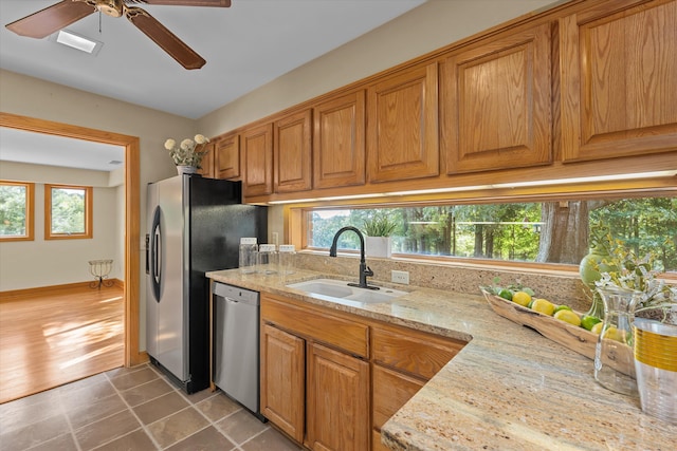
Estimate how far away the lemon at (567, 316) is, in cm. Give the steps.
Edges: (555, 312), (581, 323)
Real span ≈ 9.6 cm
Span in the image = √((581 − 555)² + (323 − 312)²) = 28 px
Focal length ≈ 290 px
Depth = focal length × real span ÷ span in the image = 290 × 9.6 ÷ 28 = 99.4 cm
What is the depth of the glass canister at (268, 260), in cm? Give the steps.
Edges: (267, 243), (267, 274)
Real span ≈ 27.3 cm
Span in the image = 274 − 243 = 31 px
Depth = focal length × real span ÷ span in the image = 290 × 27.3 ÷ 31 = 255.4 cm
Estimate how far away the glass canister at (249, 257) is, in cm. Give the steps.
Edges: (248, 237), (248, 273)
Real span ≈ 32.4 cm
Span in the image = 273 − 237 = 36 px
Depth = focal length × real span ÷ span in the image = 290 × 32.4 ÷ 36 = 261.0 cm
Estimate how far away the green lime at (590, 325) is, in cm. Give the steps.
Edges: (581, 320), (601, 324)
Real span ≈ 6.6 cm
Span in the image = √((601 − 581)² + (324 − 320)²) = 20 px
Depth = focal length × real span ÷ span in the image = 290 × 6.6 ÷ 20 = 95.7 cm
